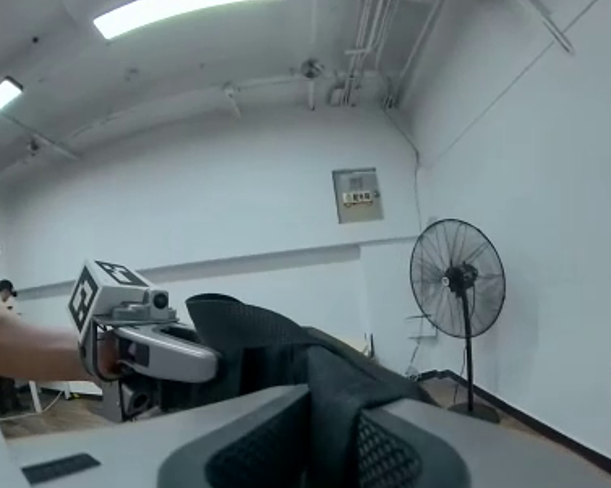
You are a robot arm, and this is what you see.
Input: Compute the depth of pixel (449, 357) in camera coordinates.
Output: 1.952 m
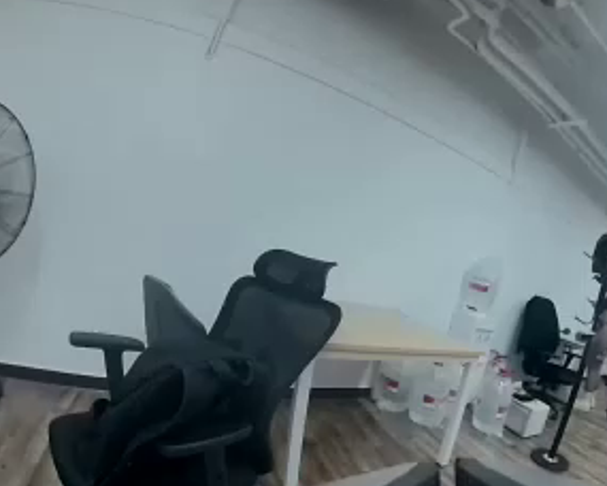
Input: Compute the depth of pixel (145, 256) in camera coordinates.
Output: 1.980 m
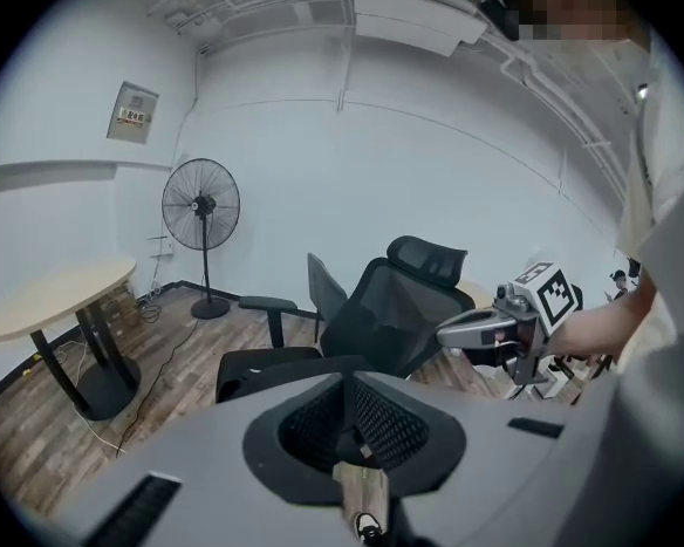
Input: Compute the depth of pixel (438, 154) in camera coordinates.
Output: 1.304 m
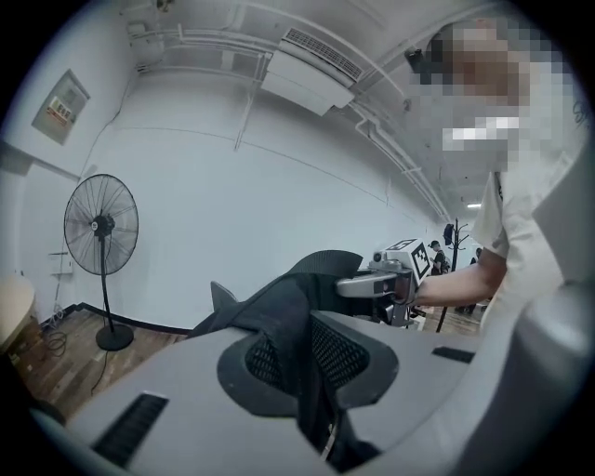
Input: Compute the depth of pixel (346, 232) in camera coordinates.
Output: 1.952 m
